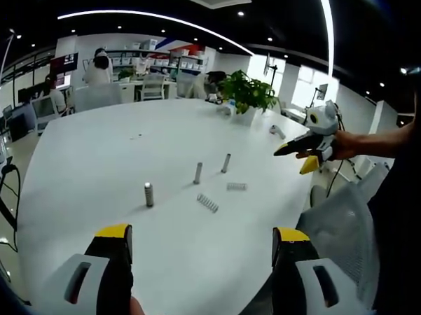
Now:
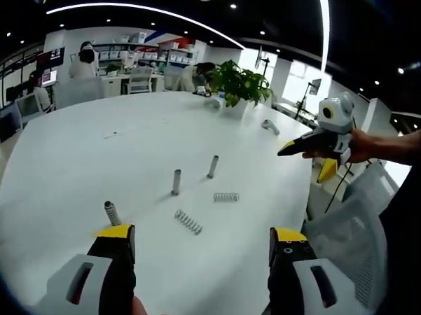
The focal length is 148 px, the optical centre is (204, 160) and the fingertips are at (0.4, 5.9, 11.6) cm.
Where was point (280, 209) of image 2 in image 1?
[283, 198]
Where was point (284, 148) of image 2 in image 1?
[279, 149]
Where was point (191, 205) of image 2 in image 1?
[209, 192]
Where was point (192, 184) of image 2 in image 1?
[208, 177]
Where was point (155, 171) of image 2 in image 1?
[175, 167]
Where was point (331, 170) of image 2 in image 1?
[312, 164]
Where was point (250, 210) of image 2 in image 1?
[257, 198]
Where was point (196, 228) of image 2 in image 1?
[213, 207]
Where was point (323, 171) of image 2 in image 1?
[304, 165]
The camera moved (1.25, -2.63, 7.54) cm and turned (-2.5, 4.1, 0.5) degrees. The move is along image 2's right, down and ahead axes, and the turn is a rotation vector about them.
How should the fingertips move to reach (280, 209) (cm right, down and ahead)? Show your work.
Same point in image 1: (283, 198)
Lens distortion: large, but it mostly cancels out here
Without the rotation = (283, 198) rotated by (2.5, -4.1, -0.5) degrees = (269, 189)
Disparity in y = 189 − 209 = -20 px
Pixels from centre = 189 − 160 = 29 px
Depth = (focal length × move down − pixels from centre × move ahead) ÷ disparity = (148 × (-2.63) − 29 × 7.54) ÷ (-20) = (-389.24 − 218.66) ÷ (-20) = -607.9 ÷ (-20) = 30.4 cm
Right of the camera ≈ 17.9 cm
Down from the camera ≈ 11.5 cm
From the fingertips = (right, down, depth) − fingertips = (17.9, 11.5, 30.4) − (0.4, 5.9, 11.6) = (17.5, 5.6, 18.8) cm
If I closed now, would that point be between the fingertips? no
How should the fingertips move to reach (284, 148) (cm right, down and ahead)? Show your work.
Same point in image 1: (279, 149)
Lens distortion: too large to triangulate
Depth ≈ 28.5 cm
Right of the camera ≈ 17.2 cm
Down from the camera ≈ -2.8 cm
From the fingertips = (right, down, depth) − fingertips = (17.2, -2.8, 28.5) − (0.4, 5.9, 11.6) = (16.8, -8.7, 16.9) cm
If I closed now, would that point be between the fingertips? no
